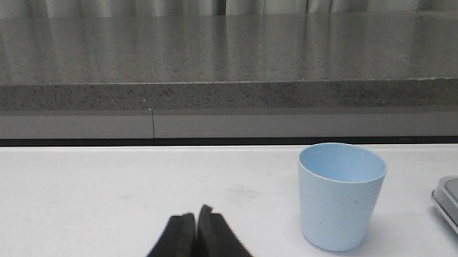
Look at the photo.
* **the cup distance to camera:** 34.4 centimeters
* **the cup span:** 10.4 centimeters
